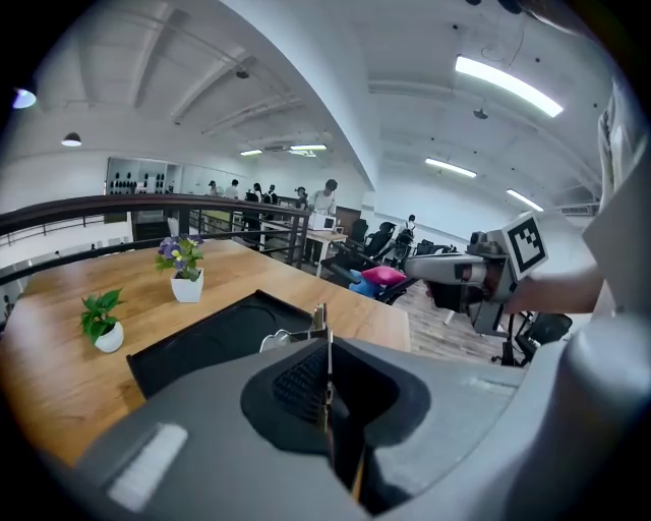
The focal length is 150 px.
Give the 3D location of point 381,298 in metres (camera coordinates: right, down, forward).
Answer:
(0.434, 0.285, 1.143)

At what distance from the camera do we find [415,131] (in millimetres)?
2431

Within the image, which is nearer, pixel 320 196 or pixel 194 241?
pixel 194 241

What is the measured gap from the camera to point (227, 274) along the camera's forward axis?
462 mm

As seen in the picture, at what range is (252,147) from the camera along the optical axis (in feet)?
14.201

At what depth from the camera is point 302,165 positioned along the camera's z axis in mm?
4615

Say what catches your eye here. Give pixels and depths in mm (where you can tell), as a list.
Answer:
- thin silvery metal implement (318,324)
- black square container (208,333): 169 mm

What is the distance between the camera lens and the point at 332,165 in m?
4.323

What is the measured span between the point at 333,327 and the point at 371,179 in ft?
12.870

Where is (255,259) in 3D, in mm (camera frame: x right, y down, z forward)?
(-312, -10, 643)

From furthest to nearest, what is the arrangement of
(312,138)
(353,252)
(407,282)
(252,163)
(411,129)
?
(252,163)
(312,138)
(411,129)
(353,252)
(407,282)

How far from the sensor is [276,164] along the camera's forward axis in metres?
4.954

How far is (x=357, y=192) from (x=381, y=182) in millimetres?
771

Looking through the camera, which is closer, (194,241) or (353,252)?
(194,241)

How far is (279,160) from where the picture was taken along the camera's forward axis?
4.868m

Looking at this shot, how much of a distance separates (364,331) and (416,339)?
5.384ft

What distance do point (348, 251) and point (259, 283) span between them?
49.21 inches

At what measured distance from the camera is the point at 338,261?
1830mm
